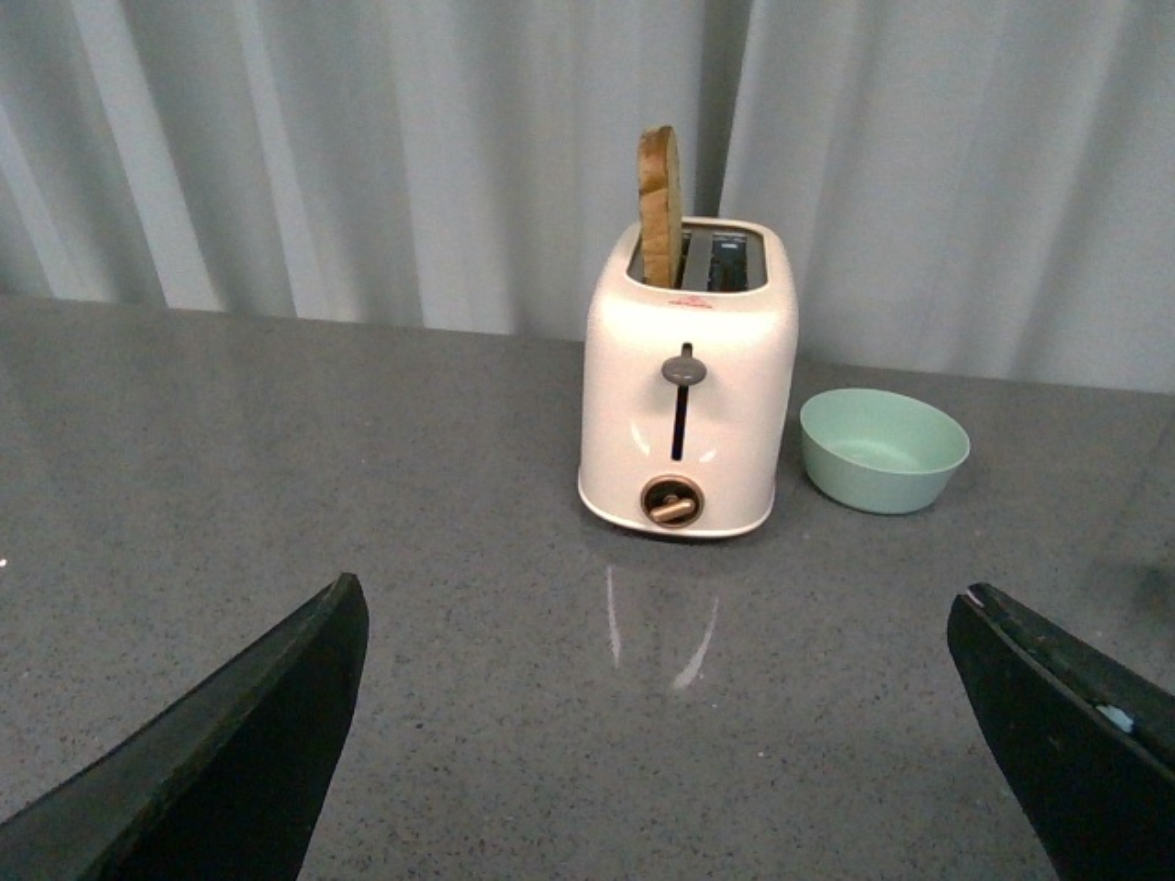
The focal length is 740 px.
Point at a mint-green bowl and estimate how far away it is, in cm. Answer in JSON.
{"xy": [884, 450], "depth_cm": 58.6}
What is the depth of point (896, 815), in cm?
32.6
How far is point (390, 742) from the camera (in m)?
0.355
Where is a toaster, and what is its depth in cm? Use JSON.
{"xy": [687, 362], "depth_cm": 39.3}
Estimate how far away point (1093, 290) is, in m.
0.654
